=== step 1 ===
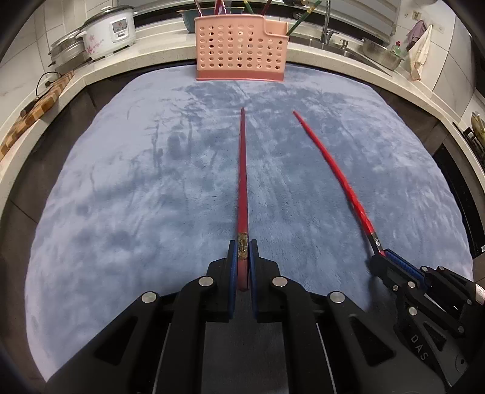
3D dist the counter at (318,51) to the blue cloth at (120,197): 0.62 meters
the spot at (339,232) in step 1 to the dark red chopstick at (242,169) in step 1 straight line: 0.11 meters
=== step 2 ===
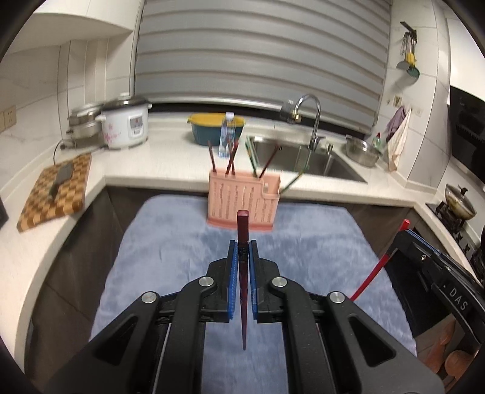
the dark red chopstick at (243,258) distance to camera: 0.12 meters
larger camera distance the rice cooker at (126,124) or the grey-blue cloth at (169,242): the rice cooker
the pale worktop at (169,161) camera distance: 0.68 meters
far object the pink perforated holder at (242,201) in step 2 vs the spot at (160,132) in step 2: the spot at (160,132) in step 2
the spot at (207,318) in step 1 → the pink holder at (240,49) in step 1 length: 0.39 meters
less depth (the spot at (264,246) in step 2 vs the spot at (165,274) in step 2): the spot at (165,274) in step 2
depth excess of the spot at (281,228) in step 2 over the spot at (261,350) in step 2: 0.28 meters
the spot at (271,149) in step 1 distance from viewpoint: 0.20 meters
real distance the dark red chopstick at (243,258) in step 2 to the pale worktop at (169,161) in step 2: 0.65 meters
